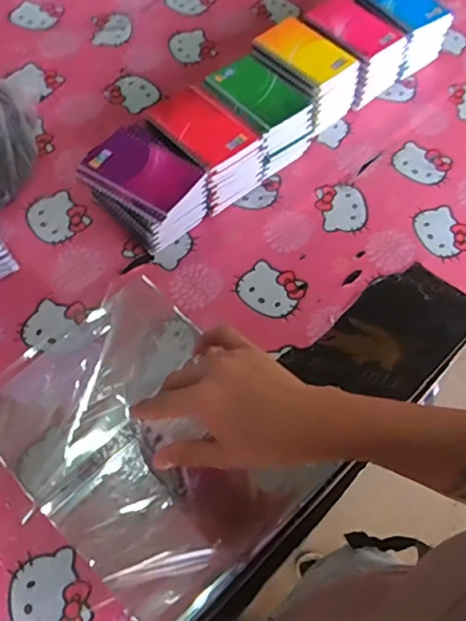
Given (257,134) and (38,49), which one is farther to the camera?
(38,49)

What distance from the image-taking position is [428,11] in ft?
2.76

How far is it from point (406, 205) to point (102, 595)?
2.053ft

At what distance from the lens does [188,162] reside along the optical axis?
68.0 cm

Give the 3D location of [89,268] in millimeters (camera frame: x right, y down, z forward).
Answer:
(-180, -53, 699)

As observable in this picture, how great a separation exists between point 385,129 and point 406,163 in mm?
74

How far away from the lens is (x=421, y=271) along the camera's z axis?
0.72 m

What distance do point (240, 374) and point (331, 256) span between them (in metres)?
0.39

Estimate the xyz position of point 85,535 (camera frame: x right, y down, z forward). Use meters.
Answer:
(-0.147, 0.227, 0.541)

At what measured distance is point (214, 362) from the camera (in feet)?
1.23

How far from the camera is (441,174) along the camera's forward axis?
0.81 m

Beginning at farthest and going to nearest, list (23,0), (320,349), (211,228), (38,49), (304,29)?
(23,0)
(38,49)
(304,29)
(211,228)
(320,349)

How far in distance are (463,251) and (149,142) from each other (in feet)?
1.43

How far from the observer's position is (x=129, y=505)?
1.835ft

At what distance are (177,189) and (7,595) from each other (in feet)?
1.52

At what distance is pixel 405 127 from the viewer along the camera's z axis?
0.84 metres

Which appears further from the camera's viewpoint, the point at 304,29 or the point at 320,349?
the point at 304,29

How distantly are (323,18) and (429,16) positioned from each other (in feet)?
0.53

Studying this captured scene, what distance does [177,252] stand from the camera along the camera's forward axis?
28.17 inches

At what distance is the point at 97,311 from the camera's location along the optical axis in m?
0.67

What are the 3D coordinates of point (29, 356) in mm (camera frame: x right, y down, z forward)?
(-235, 54, 637)

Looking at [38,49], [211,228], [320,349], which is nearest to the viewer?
[320,349]

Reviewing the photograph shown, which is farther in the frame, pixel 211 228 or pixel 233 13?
pixel 233 13
